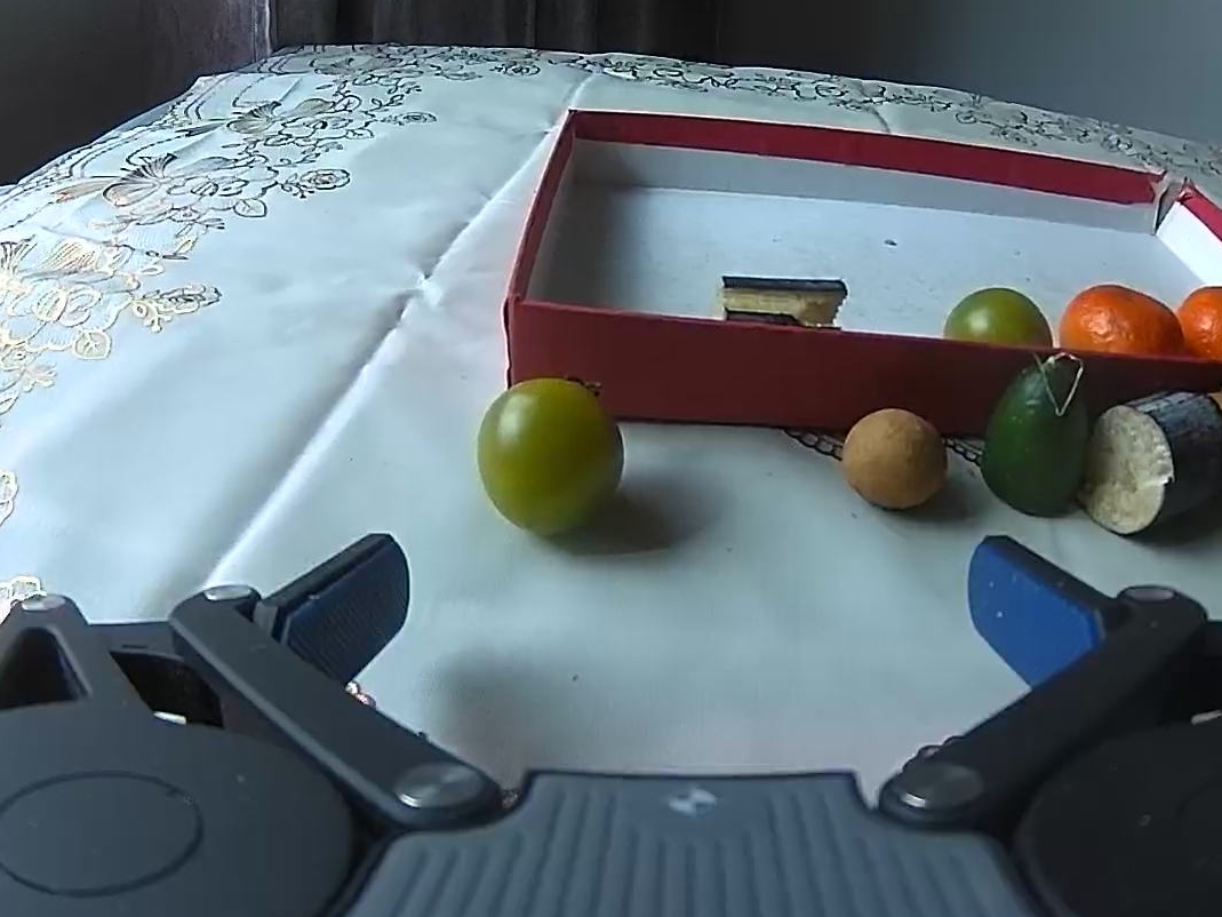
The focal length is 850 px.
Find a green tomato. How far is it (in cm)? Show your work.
Location: (549, 453)
Opposite edges: (493, 400), (600, 506)
Apparent span = sqrt((600 - 493)^2 + (506 - 400)^2) = 151 px
True span: about 3.3 cm
Depth = focal length * true span / apparent span = 850 * 3.3 / 151 = 18.6 cm
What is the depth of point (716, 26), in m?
1.35
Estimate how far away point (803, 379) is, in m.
0.22
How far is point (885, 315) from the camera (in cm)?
30.0
